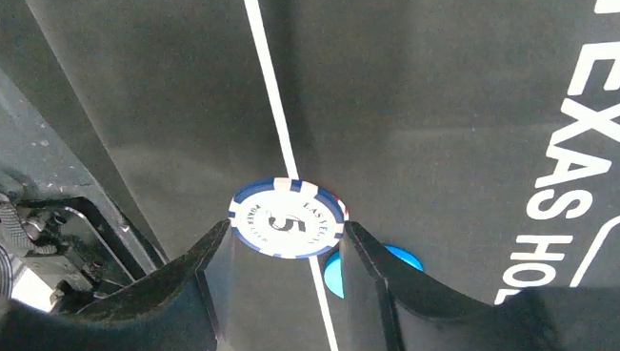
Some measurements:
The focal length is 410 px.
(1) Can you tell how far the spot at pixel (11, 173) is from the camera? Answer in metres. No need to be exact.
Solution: 0.19
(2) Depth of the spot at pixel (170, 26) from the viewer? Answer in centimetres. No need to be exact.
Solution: 13
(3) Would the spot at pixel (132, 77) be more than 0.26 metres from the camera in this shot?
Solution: Nope.
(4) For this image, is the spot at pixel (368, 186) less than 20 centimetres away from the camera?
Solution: Yep.
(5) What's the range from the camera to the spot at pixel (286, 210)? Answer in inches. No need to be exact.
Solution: 7
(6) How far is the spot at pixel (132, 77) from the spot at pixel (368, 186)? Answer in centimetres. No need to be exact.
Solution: 10
